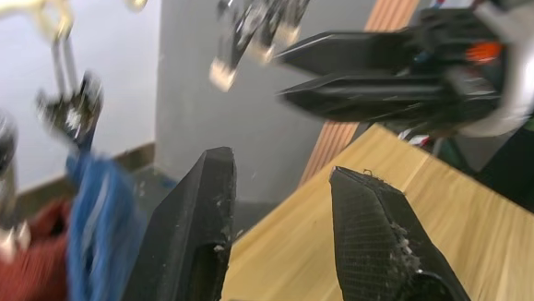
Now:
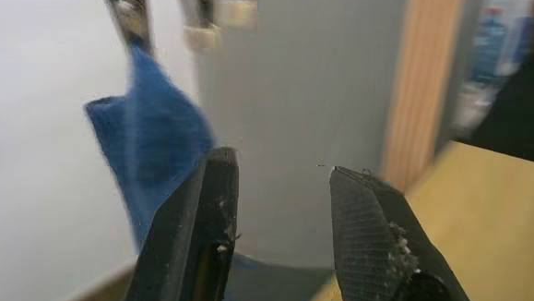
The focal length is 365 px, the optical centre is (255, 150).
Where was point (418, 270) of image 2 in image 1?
on the gripper
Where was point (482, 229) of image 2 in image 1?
hidden
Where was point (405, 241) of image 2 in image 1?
on the gripper
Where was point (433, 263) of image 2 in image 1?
on the gripper
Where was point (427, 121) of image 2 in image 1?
hidden
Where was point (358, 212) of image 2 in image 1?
on the gripper
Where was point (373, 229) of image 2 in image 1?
on the gripper
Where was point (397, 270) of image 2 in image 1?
on the gripper
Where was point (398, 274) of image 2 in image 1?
on the gripper
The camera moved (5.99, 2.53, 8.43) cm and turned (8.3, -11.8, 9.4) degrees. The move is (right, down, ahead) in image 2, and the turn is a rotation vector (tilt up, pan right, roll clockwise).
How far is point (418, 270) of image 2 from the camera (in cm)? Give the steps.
Match in image 1: it moves with the camera, so can't triangulate
Depth by eye ≈ 6.0 cm
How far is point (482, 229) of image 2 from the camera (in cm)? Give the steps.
Match in image 1: hidden, so can't triangulate
Depth by eye ≈ 29.0 cm
